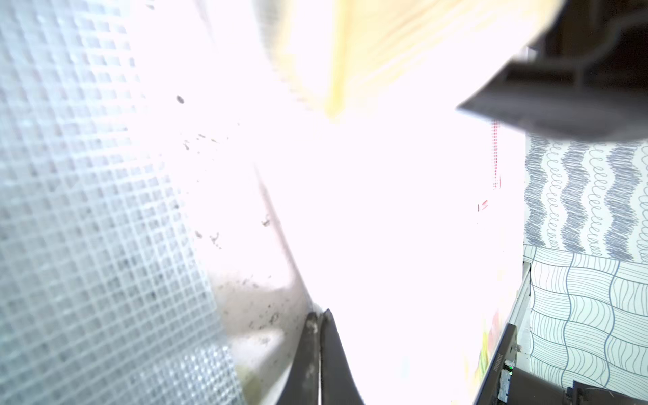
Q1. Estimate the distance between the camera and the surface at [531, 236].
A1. Close to 0.482 meters.

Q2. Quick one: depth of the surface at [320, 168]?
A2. The camera is 0.090 meters from the surface at [320, 168].

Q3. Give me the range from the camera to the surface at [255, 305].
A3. Approximately 0.077 meters.

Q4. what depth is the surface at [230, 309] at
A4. It's about 0.072 meters away.

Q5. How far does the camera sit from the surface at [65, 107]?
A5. 0.047 meters from the camera.

